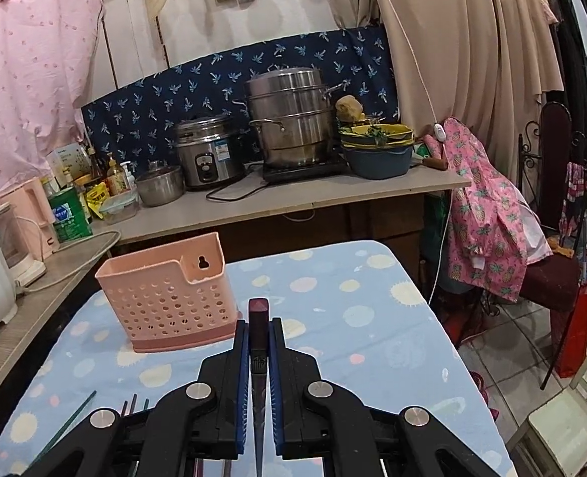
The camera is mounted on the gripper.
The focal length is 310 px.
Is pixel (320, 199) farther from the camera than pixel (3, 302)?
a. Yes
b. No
a
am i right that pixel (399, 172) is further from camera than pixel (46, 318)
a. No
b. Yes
b
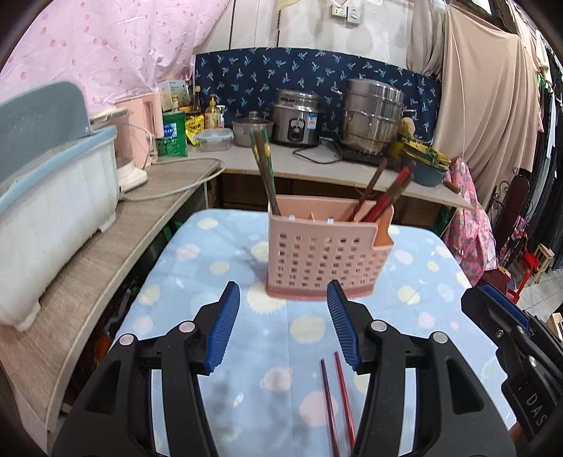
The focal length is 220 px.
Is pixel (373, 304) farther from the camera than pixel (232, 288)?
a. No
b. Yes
b
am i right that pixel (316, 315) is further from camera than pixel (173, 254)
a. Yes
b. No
b
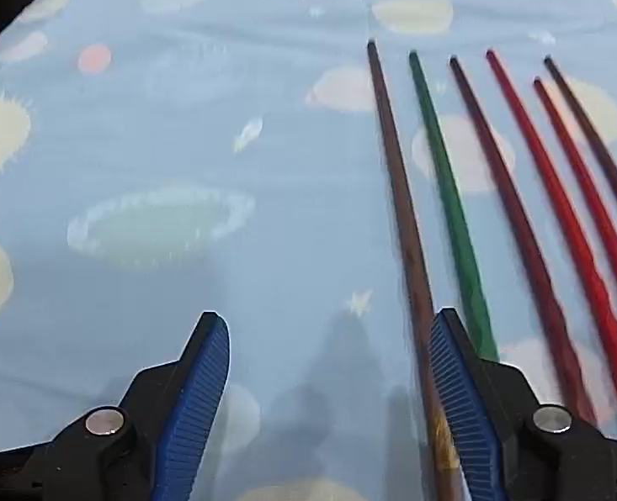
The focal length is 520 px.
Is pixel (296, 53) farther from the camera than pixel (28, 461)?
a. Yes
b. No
a
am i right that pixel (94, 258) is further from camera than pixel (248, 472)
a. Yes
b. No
a
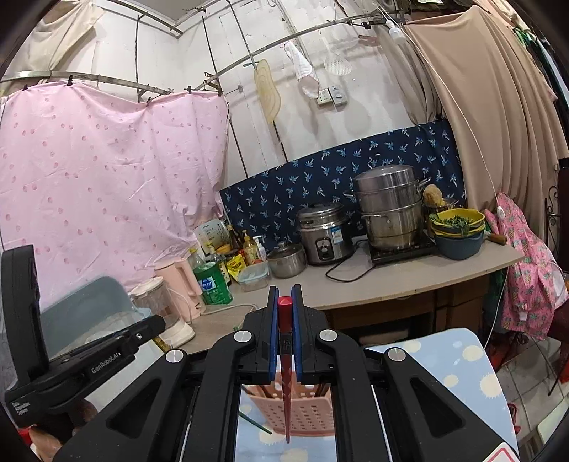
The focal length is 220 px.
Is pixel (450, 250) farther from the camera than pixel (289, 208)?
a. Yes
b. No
b
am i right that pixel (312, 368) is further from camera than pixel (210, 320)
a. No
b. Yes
a
